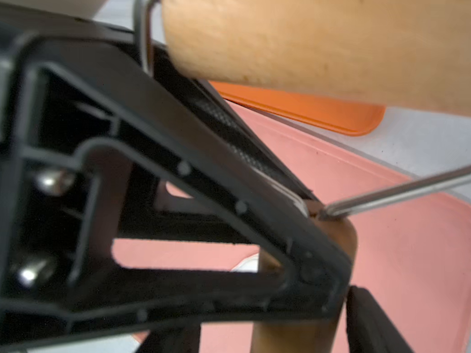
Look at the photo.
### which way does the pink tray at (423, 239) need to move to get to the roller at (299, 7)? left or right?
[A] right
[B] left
B

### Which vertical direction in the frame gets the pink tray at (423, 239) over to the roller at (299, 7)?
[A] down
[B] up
B

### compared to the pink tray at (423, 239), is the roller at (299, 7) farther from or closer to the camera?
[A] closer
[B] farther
A

